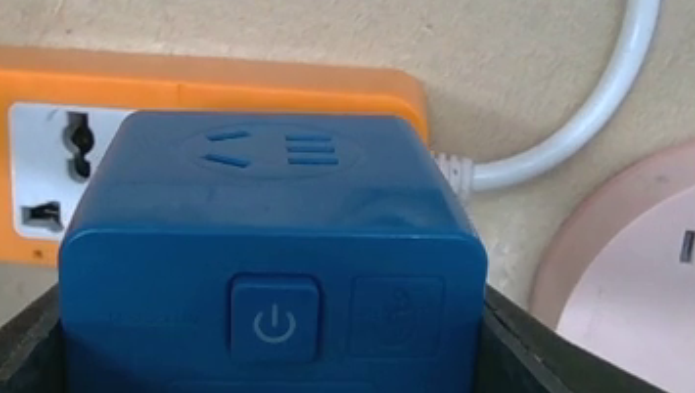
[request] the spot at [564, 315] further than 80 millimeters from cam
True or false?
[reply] true
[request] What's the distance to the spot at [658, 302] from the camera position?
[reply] It's about 20.0 centimeters away.
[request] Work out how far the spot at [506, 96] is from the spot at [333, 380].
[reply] About 12.0 centimeters apart.
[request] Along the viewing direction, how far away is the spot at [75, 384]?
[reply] That's 11.4 centimeters.
